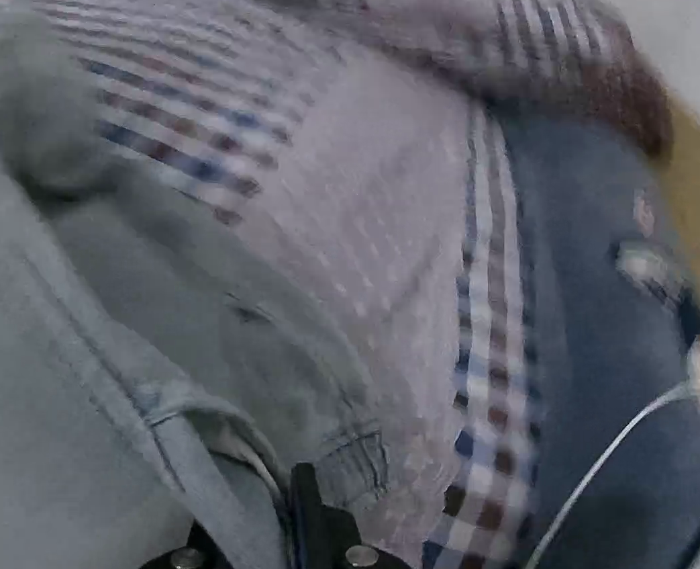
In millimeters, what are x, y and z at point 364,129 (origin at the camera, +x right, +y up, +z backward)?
(27, 211, -534)

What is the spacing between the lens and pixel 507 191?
2.091 ft

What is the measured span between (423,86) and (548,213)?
347 mm

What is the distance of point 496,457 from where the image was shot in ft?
1.073

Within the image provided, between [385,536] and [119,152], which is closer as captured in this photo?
[385,536]

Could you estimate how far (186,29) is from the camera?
19.84 inches

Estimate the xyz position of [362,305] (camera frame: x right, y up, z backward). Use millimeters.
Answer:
(11, -19, -369)

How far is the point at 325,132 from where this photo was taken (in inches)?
19.19

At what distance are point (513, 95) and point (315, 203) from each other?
0.615 metres

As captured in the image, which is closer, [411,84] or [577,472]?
[577,472]

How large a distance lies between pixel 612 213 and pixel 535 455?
37.3cm

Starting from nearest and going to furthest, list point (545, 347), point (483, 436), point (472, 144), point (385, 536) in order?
point (385, 536) < point (483, 436) < point (545, 347) < point (472, 144)

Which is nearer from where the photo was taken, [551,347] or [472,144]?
[551,347]

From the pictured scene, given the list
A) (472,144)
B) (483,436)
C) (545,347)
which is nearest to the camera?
(483,436)

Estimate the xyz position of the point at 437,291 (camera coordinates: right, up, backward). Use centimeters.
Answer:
(9.2, -0.6, -43.1)

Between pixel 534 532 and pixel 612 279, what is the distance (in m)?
0.294

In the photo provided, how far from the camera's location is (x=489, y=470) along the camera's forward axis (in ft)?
1.036

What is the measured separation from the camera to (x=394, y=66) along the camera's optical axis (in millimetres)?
719

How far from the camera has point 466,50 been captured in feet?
2.264

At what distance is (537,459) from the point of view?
13.59 inches

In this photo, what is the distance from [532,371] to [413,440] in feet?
0.658

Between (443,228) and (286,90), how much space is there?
0.884ft

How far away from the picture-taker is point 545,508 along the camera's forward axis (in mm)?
284
